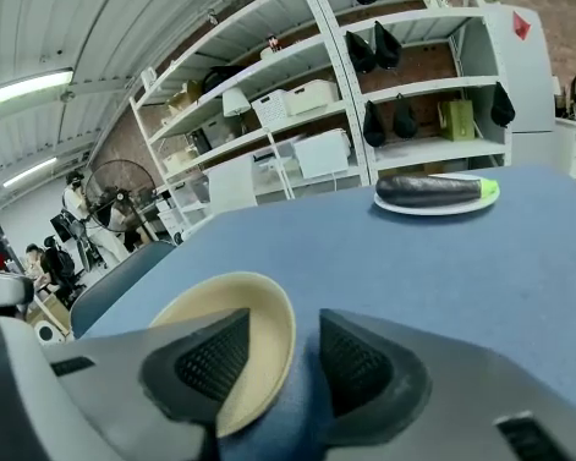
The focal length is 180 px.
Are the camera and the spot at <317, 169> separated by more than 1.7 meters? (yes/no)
no
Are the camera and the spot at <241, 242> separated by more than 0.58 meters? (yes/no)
no
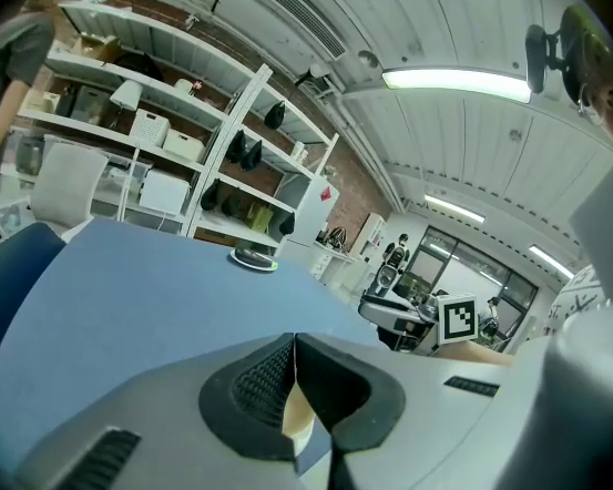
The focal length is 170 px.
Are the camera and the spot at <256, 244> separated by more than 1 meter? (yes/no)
yes
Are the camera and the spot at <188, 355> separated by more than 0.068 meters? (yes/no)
yes
